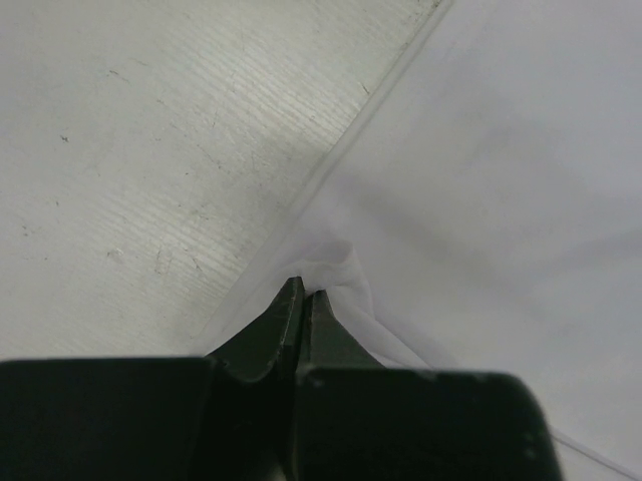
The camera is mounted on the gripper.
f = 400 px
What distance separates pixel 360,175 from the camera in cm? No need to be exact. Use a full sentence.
In camera coordinates, pixel 360,175 has a depth of 18 cm.
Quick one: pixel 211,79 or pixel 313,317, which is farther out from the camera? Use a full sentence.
Ranking pixel 313,317 and pixel 211,79 by depth, the farther comes out as pixel 211,79.
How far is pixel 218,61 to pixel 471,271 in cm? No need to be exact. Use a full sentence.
The Euclidean distance from pixel 218,61 to pixel 471,271 measures 15 cm.
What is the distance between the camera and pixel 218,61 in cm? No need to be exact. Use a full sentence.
The z-distance from the camera to pixel 218,61 is 17 cm.
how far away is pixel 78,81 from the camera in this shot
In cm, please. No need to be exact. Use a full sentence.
From the lens, pixel 78,81 is about 17 cm away.
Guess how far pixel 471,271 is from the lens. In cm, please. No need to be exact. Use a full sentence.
Relative to the camera, pixel 471,271 sits at a depth of 19 cm.
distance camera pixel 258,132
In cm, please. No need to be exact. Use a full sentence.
The camera depth at pixel 258,132 is 18 cm.
